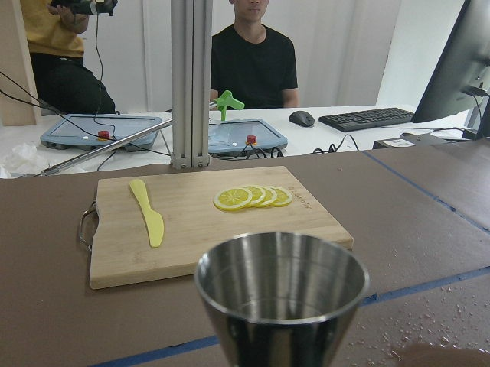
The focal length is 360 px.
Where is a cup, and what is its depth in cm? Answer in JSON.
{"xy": [281, 293], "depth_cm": 14.6}
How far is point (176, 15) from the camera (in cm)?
53.8
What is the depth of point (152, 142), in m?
1.016
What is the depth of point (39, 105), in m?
1.128
